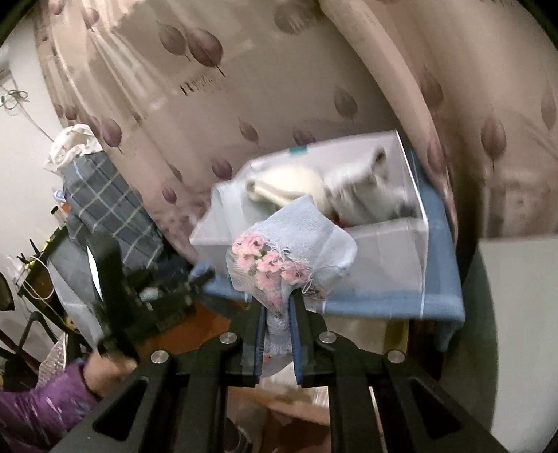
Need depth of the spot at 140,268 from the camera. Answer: 277 mm
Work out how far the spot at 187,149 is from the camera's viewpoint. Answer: 647 mm
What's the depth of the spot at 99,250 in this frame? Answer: 150 mm
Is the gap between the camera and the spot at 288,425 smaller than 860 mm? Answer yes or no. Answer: yes
